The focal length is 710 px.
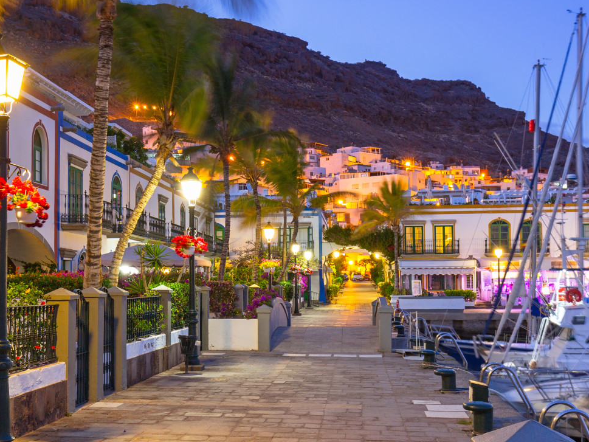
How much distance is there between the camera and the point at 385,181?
53.3 m

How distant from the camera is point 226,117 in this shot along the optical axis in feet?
95.4

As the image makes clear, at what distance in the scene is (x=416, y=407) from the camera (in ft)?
34.8

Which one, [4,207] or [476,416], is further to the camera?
[476,416]

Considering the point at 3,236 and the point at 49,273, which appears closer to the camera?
the point at 3,236

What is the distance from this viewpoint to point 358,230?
58915 millimetres

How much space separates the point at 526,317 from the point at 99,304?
19.0m

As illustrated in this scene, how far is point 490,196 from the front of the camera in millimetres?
63398

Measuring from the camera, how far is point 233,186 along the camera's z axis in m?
68.3

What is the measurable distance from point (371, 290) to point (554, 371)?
5844cm

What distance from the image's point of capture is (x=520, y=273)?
17.7 m

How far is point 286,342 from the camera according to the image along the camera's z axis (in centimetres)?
2223

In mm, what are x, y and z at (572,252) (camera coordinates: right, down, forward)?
(10042, 1161, 26366)

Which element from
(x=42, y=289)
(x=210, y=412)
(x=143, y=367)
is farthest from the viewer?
(x=42, y=289)

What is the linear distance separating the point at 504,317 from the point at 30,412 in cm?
1221

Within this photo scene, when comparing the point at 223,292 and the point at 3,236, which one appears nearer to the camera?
the point at 3,236

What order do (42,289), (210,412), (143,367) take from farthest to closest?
1. (42,289)
2. (143,367)
3. (210,412)

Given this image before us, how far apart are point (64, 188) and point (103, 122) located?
12070mm

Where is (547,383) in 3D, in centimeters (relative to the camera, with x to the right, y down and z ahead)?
(399, 256, 1138)

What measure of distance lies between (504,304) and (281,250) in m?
15.0

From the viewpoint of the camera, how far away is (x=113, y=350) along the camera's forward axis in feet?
38.8

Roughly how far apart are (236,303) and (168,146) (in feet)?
17.7

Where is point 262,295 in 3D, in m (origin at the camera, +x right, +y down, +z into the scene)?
(-1.11, 2.54, 24.26)
